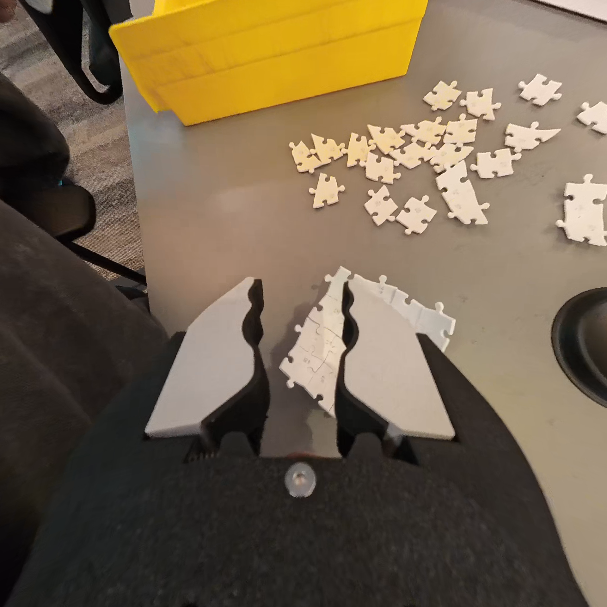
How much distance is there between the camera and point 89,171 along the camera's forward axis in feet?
4.36

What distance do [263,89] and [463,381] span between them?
341 millimetres

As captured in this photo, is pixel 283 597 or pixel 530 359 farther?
pixel 530 359

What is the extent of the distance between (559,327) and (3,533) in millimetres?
340

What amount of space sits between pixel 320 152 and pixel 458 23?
0.726 feet

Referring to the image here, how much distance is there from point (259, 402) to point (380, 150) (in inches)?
10.87

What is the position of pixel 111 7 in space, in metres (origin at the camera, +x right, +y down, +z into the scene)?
(-0.476, -0.732, 0.631)

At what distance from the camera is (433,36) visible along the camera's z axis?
28.8 cm

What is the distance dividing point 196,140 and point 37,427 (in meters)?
0.31

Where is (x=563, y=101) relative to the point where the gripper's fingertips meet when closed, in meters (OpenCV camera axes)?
(0.245, -0.180, 0.097)

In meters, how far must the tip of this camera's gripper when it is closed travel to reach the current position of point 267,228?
0.14

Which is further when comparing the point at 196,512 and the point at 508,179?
the point at 508,179

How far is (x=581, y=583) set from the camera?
152mm

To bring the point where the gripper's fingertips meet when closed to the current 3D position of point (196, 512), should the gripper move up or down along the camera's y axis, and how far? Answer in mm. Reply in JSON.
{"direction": "down", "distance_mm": 47}

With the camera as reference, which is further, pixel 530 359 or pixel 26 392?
pixel 530 359

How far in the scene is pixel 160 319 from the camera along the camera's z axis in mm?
251

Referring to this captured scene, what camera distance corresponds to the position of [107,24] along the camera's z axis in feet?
2.16

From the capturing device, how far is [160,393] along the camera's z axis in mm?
69

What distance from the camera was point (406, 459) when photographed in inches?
2.41

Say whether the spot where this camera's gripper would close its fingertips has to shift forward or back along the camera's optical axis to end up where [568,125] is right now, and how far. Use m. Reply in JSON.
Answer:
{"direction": "forward", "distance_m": 0.089}

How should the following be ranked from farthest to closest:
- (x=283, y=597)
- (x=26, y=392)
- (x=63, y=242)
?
(x=63, y=242) → (x=26, y=392) → (x=283, y=597)

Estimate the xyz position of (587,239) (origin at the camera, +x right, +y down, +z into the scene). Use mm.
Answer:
(225, -51, 202)

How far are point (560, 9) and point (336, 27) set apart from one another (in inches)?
9.87

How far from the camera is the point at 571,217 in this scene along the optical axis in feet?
0.68

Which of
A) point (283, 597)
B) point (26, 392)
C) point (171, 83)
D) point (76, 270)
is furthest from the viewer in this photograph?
point (171, 83)

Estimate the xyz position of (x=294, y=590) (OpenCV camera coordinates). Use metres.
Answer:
(-0.001, 0.042, 0.037)

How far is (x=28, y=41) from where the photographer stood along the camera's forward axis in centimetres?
177.5
